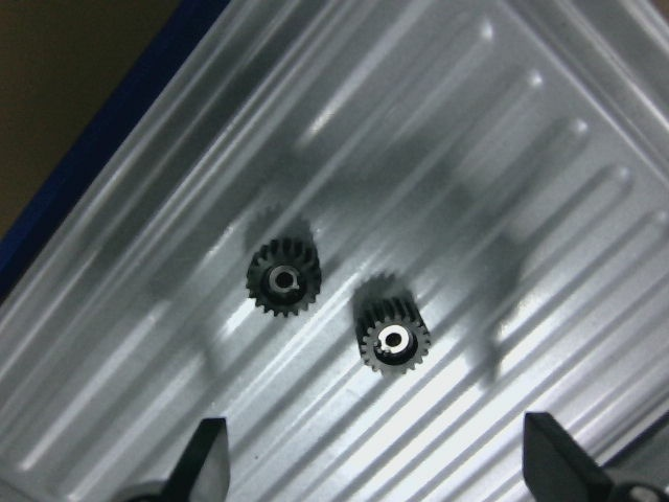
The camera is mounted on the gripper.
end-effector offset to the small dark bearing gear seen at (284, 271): Left: 26 millimetres / up: 54 millimetres / back: 16 millimetres.
